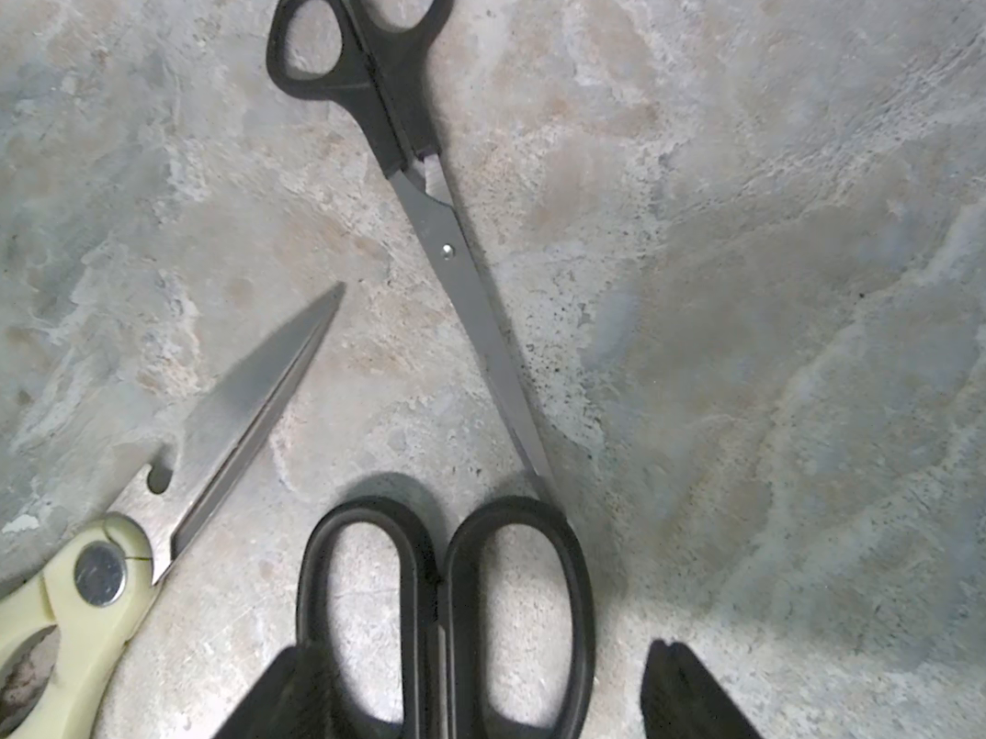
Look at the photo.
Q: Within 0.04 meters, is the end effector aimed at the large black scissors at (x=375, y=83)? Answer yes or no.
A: No.
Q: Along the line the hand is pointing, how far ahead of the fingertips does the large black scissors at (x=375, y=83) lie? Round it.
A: 0.11 meters ahead.
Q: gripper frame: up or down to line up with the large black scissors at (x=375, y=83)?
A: It's up.
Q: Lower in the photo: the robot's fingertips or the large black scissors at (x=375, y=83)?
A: The robot's fingertips are lower in the photo.
